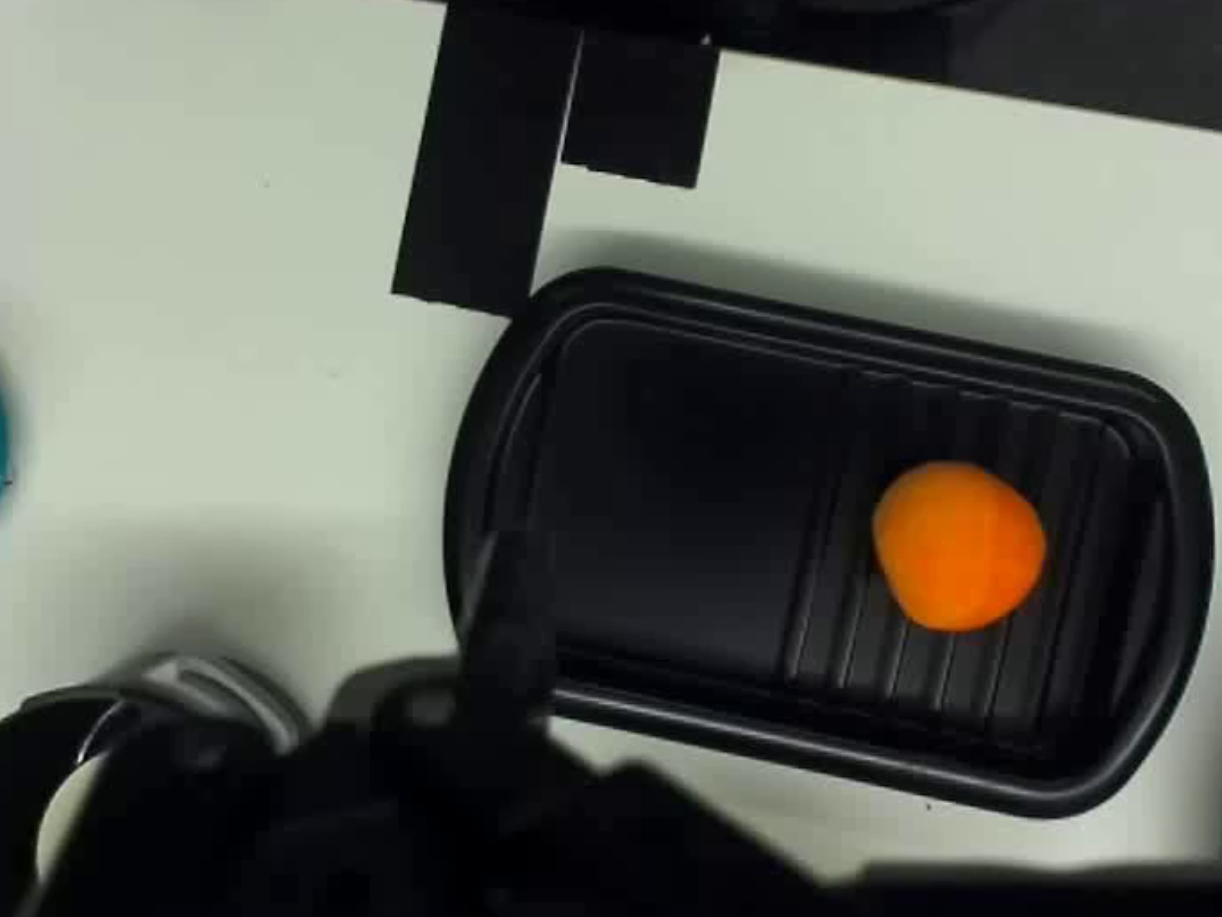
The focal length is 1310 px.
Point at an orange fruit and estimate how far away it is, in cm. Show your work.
Pixel: (954, 521)
Opposite edges: (920, 464), (998, 620)
Span in the image = sqrt((998 - 920)^2 + (620 - 464)^2) = 174 px
True span: about 5.8 cm
Depth = focal length * true span / span in the image = 1310 * 5.8 / 174 = 43.7 cm
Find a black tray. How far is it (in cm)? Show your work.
Pixel: (692, 426)
Opposite edges: (450, 468), (1204, 619)
Span in the image = sqrt((1204 - 450)^2 + (619 - 468)^2) = 769 px
True span: about 26.7 cm
Depth = focal length * true span / span in the image = 1310 * 26.7 / 769 = 45.5 cm
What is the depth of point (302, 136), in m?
0.492
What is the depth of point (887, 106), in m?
0.482
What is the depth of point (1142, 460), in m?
0.463
